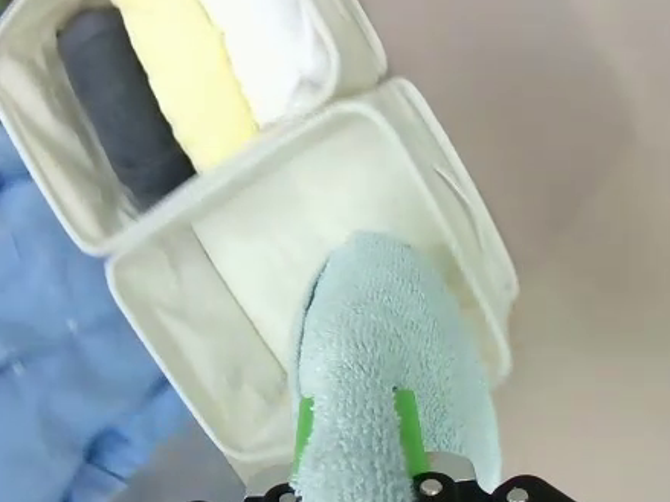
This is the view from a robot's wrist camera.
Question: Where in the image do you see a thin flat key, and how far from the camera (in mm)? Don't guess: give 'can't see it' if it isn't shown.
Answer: can't see it

Question: closest to cam between the point at [37, 272] and the point at [199, 186]?
Answer: The point at [199, 186]

Question: Quick one: depth of the point at [443, 385], in mm?
Answer: 165mm

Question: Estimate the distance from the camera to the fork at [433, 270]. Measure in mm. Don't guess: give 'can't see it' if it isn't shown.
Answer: can't see it

